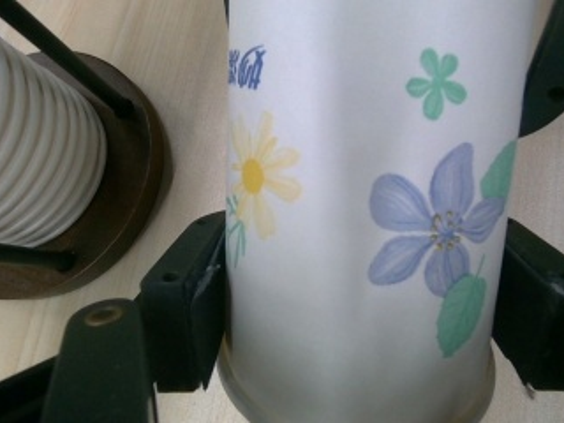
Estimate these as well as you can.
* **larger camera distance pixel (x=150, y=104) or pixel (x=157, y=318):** pixel (x=150, y=104)
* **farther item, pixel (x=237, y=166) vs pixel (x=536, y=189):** pixel (x=536, y=189)
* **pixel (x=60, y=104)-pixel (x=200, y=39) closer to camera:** pixel (x=60, y=104)
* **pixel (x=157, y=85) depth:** 17.9 cm
